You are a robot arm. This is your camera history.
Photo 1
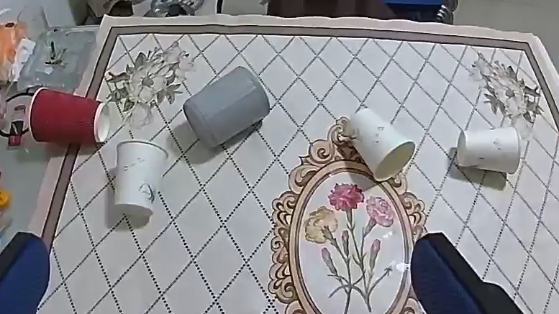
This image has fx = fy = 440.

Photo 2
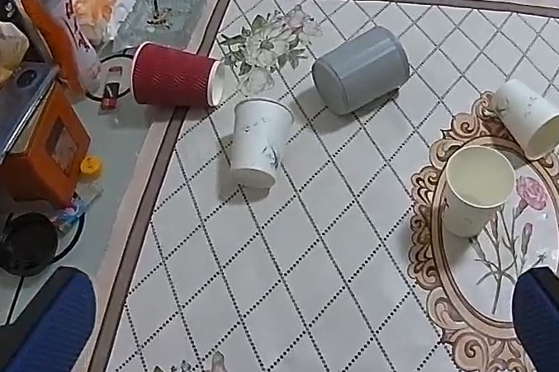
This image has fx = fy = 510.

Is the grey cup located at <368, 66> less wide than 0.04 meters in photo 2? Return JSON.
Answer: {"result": false}
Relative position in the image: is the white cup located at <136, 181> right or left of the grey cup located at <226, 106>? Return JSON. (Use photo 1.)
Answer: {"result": "left"}
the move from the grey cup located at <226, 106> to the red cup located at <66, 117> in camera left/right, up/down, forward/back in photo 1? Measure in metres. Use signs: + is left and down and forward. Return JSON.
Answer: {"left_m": 0.238, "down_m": 0.016, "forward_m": 0.014}
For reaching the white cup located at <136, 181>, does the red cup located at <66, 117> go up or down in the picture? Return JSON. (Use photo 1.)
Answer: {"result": "down"}
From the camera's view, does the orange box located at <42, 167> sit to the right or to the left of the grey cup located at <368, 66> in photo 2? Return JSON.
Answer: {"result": "left"}
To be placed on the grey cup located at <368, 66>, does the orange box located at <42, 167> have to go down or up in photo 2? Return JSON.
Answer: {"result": "up"}
